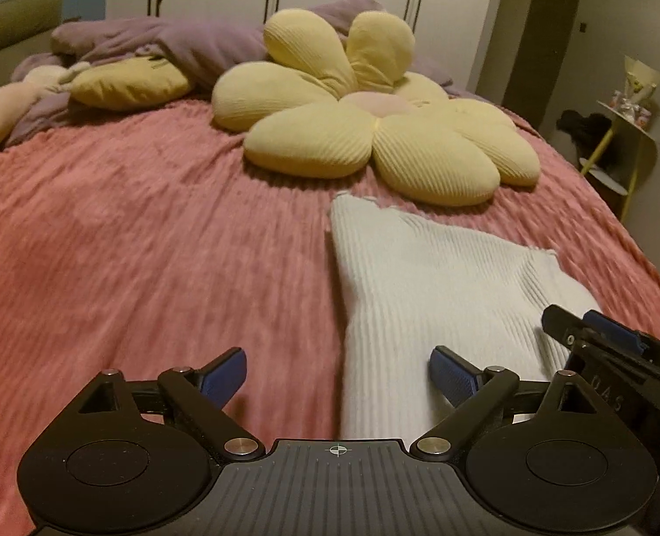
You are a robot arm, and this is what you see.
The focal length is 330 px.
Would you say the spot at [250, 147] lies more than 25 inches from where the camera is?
no
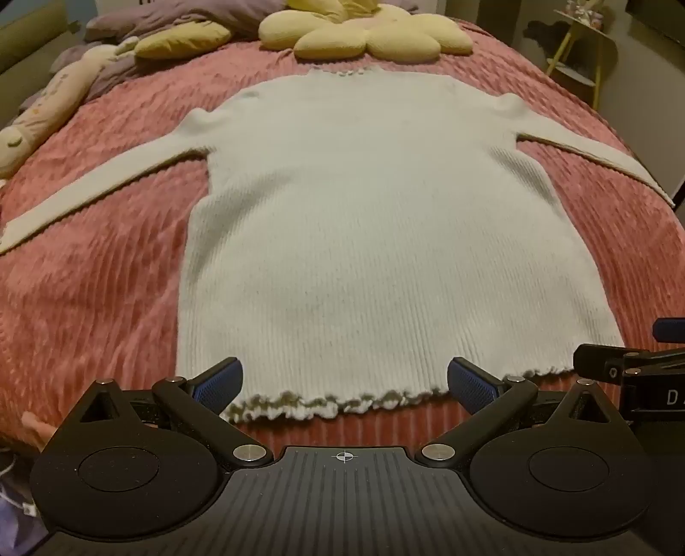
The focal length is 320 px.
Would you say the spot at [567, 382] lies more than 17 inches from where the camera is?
no
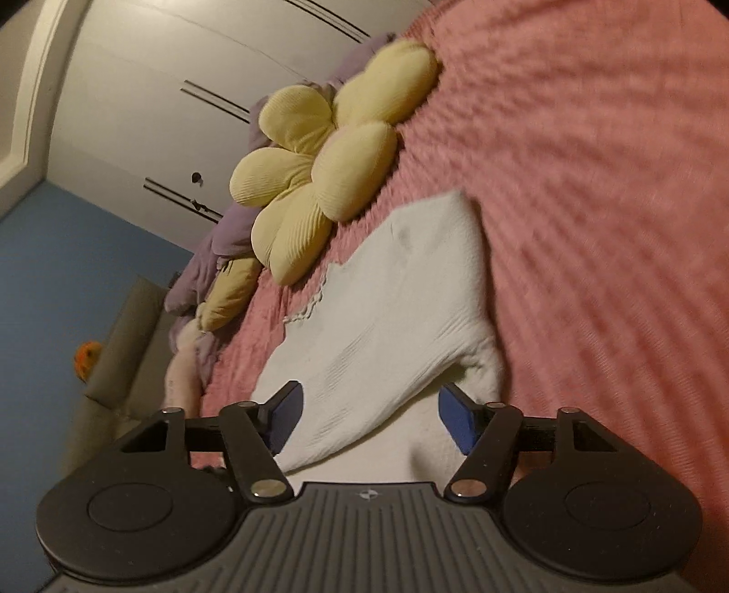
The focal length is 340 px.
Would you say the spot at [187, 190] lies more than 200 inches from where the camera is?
no
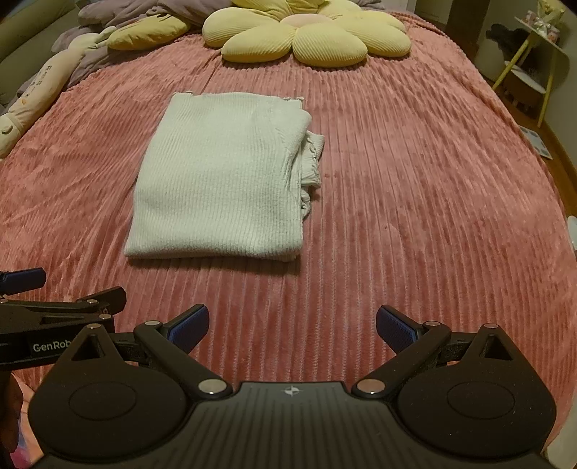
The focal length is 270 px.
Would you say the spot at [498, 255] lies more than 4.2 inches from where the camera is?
yes
